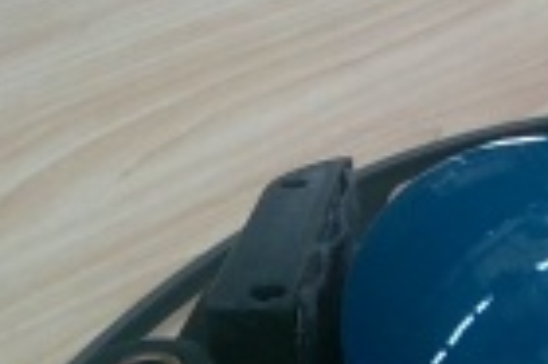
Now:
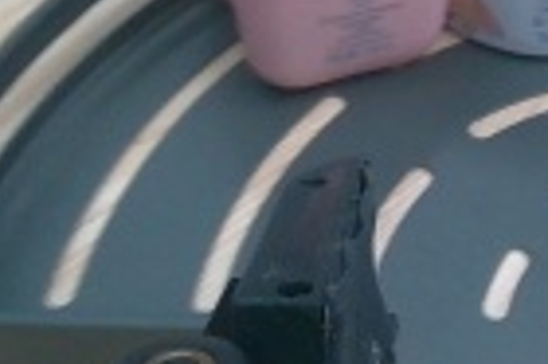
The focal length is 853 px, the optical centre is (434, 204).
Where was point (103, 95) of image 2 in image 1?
out of view
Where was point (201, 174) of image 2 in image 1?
out of view
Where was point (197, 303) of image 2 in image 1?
out of view
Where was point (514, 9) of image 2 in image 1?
out of view
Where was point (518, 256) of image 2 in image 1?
out of view
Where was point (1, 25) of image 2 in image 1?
[124, 253]
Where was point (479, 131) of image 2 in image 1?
out of view
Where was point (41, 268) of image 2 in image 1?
out of view
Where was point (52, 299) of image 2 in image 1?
out of view
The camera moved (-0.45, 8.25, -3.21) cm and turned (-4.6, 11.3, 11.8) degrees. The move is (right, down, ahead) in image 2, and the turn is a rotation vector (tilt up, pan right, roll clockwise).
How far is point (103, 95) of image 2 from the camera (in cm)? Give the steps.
Match in image 1: out of view, so can't triangulate
Estimated depth ≈ 27.5 cm
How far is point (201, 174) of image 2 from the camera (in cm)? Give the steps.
Match in image 1: out of view, so can't triangulate
Estimated depth ≈ 26.3 cm
